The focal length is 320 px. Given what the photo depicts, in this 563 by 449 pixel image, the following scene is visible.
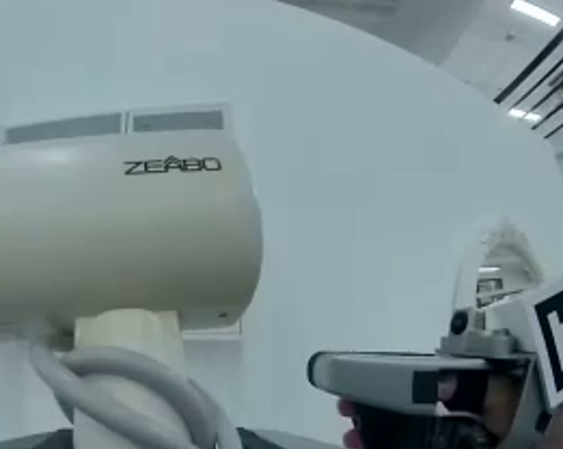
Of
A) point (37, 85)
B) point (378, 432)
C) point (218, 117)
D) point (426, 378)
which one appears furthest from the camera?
point (37, 85)

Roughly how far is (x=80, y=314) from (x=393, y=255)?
3.749 ft

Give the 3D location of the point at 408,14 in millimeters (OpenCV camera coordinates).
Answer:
(1598, -2386, 3703)

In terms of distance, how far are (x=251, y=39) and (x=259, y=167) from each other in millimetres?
658

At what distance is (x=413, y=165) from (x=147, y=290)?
1344 mm

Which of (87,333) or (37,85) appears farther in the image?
(37,85)

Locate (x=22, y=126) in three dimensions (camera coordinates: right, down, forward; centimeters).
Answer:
(-76.8, -34.6, 78.9)

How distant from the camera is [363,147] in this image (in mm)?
1275

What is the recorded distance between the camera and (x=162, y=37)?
131.7 cm

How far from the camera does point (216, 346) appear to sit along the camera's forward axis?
0.76 meters

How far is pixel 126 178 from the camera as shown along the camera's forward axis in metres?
0.09

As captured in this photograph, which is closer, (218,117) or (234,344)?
(234,344)

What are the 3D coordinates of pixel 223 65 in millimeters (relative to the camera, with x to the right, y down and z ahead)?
(-203, -657, 1304)

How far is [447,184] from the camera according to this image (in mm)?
1308

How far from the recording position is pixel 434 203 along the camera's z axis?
125.8 centimetres

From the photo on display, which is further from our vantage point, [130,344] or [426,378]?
[426,378]

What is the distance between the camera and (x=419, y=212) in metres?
1.23

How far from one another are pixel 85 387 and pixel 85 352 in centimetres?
1.1

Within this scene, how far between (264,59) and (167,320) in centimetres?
145.2

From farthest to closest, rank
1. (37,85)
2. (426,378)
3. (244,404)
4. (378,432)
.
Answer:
(37,85) > (244,404) > (378,432) > (426,378)

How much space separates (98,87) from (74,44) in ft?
1.16

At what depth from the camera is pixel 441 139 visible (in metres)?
1.39

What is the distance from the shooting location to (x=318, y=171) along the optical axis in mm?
1192
